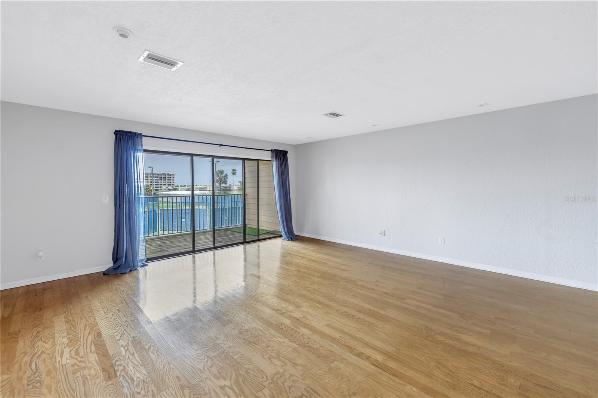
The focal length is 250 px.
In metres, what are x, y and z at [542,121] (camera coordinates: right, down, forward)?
(3.46, -1.11, 3.61)

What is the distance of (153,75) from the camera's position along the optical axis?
258 centimetres

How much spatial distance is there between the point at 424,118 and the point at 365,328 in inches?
142

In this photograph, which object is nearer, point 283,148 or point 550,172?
point 550,172

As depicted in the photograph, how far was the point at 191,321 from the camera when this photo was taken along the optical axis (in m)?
2.56

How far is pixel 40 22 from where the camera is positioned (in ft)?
5.71

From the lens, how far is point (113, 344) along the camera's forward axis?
218 cm

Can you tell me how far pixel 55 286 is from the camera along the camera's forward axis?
3.44m

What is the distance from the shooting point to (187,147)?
16.2ft

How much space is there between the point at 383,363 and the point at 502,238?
3297 mm

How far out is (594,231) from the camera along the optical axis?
11.0 ft

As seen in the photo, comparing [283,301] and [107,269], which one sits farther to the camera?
[107,269]

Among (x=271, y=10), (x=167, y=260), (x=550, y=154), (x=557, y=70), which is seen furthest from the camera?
(x=167, y=260)

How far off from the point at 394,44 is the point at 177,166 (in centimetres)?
470

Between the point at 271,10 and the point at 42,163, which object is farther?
the point at 42,163

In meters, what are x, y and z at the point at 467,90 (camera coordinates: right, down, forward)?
(2.06, -1.32, 3.10)

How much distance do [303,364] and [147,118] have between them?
4230 mm

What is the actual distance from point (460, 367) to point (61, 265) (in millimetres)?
5070

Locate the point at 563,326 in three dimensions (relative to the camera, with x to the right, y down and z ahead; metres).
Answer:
(2.59, 1.25, 2.48)

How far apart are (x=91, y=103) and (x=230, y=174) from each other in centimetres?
284

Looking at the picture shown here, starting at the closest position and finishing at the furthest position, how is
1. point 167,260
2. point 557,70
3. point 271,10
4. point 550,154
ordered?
point 271,10 < point 557,70 < point 550,154 < point 167,260

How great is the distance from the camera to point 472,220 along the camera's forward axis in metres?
4.24

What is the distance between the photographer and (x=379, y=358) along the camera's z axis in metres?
2.01
